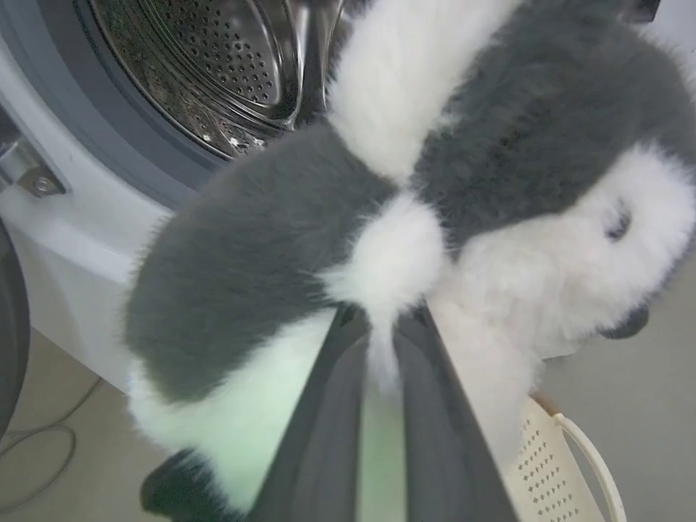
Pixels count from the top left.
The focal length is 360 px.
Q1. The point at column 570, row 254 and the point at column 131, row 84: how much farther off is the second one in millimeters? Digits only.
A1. 205

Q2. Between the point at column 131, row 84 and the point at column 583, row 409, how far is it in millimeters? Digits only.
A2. 645

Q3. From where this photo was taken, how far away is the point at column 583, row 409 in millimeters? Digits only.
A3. 471

